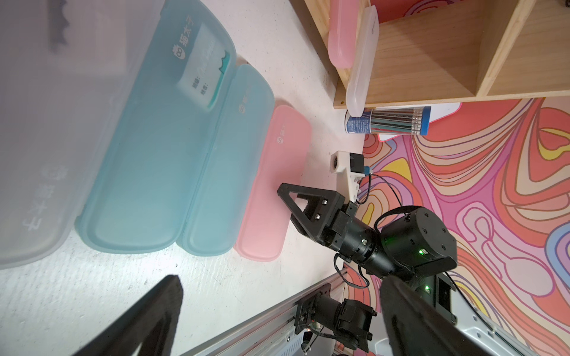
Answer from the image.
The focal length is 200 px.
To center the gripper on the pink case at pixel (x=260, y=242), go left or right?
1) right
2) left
2)
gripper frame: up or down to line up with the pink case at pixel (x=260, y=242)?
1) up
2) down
2)
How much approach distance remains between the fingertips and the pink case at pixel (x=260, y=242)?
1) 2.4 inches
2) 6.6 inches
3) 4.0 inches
2)
